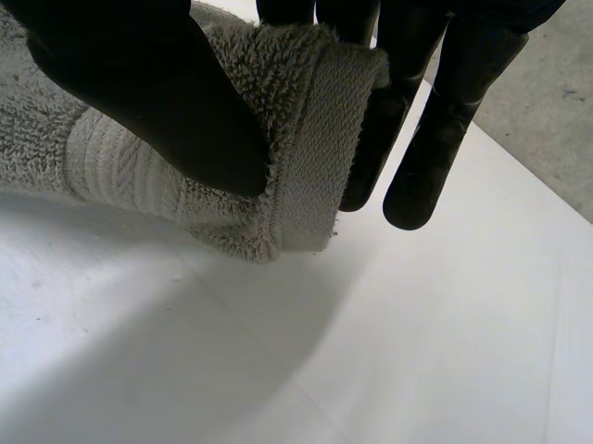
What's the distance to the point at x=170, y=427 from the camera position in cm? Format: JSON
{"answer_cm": 14.4}
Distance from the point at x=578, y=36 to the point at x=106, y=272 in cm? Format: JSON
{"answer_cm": 60.7}
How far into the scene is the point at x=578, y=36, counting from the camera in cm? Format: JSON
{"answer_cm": 47.0}
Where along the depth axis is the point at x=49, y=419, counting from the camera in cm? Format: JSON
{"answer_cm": 12.9}
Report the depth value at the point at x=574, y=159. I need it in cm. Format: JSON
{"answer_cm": 52.6}
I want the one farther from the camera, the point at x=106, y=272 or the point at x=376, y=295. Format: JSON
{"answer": "point at x=376, y=295"}
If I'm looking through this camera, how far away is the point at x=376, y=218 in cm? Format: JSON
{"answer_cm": 28.9}
